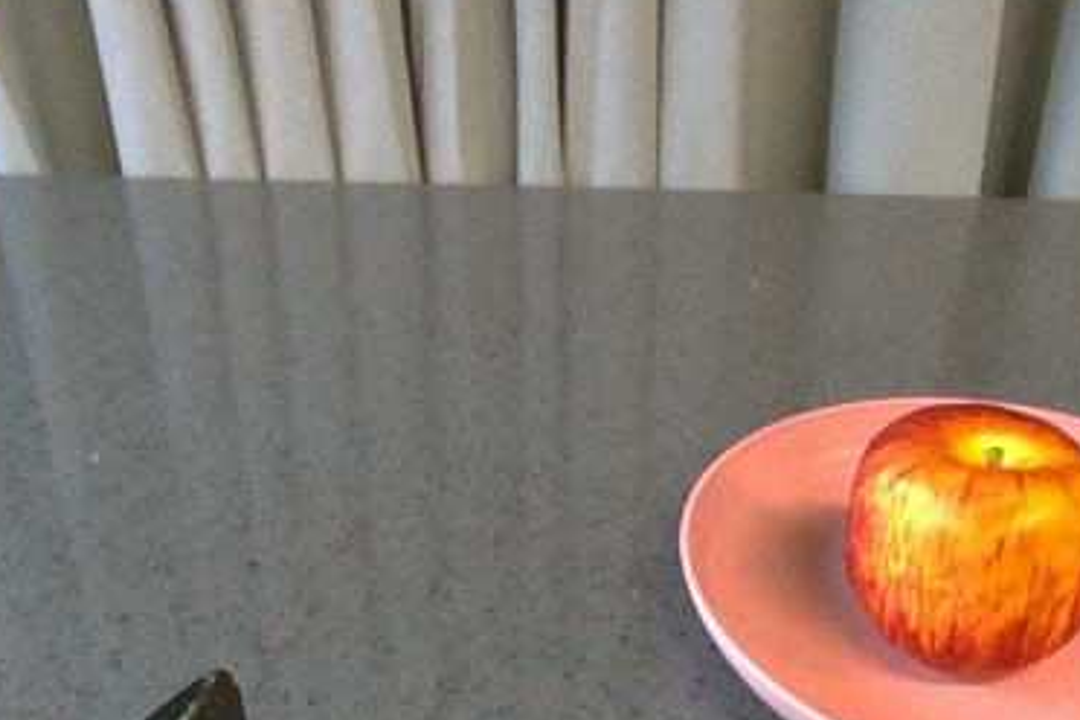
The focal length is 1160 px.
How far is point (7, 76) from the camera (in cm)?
72.0
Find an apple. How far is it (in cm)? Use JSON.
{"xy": [979, 506], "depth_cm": 29.1}
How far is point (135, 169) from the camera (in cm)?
75.0
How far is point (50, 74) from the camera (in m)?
0.736
